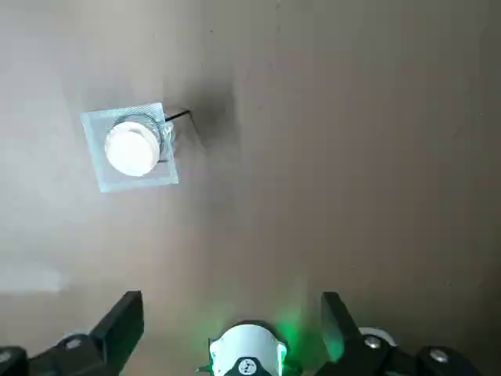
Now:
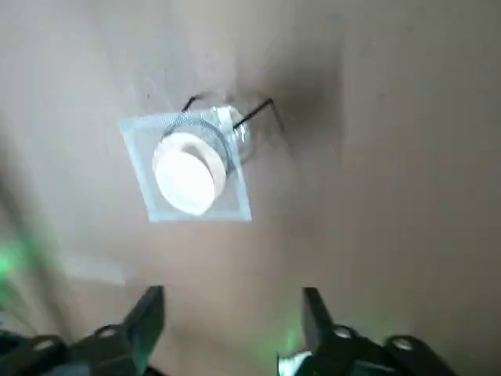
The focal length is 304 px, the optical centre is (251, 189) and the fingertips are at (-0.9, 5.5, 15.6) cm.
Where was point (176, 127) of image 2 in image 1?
[124, 118]
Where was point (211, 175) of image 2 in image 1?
[150, 145]
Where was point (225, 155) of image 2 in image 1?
[159, 135]
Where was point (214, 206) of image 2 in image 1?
[151, 173]
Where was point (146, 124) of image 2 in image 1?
[102, 115]
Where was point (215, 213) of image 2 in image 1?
[152, 179]
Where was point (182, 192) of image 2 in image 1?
[128, 162]
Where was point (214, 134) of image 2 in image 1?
[152, 121]
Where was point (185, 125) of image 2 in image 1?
[131, 117]
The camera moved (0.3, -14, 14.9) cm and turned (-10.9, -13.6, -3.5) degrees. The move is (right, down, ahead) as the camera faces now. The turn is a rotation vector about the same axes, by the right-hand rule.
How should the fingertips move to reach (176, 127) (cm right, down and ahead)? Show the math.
In image 1: (124, 118)
Lens distortion: small
Corrected for the turn = (124, 118) rotated by (10.9, 13.6, 3.5) degrees = (203, 55)
Parallax in y = 55 - 127 = -72 px
Pixels from centre = 55 - 189 = -134 px
Depth = (focal length * move down - pixels from centre * move ahead) / parallax = (304 * (-14) - (-134) * 14.9) / (-72) = (-4256 - (-1996.6)) / (-72) = -2259.4 / (-72) = 31.4 cm
Right of the camera = (x - centre x) * depth / focal length = (176 - 251) * 31.4 / 304 = -7.7 cm
Down from the camera = (y - centre y) * depth / focal length = (127 - 189) * 31.4 / 304 = -6.4 cm
From the fingertips = (right, down, depth) - fingertips = (-7.7, -6.4, 31.4) - (-0.9, 5.5, 15.6) = (-6.8, -11.9, 15.8) cm
If I closed now, would that point be between the fingertips? no
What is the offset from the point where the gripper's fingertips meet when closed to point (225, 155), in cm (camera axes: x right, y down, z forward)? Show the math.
In image 1: (159, 135)
Lens distortion: small
Corrected for the turn = (159, 135) rotated by (10.9, 13.6, 3.5) degrees = (236, 72)
Parallax in y = 72 - 155 = -83 px
Pixels from centre = 72 - 189 = -117 px
Depth = (focal length * move down - pixels from centre * move ahead) / parallax = (304 * (-14) - (-117) * 14.9) / (-83) = (-4256 - (-1743.3)) / (-83) = -2512.7 / (-83) = 30.3 cm
Right of the camera = (x - centre x) * depth / focal length = (225 - 251) * 30.3 / 304 = -2.6 cm
Down from the camera = (y - centre y) * depth / focal length = (155 - 189) * 30.3 / 304 = -3.4 cm
From the fingertips = (right, down, depth) - fingertips = (-2.6, -3.4, 30.3) - (-0.9, 5.5, 15.6) = (-1.7, -8.9, 14.7) cm
If I closed now, would that point be between the fingertips? no
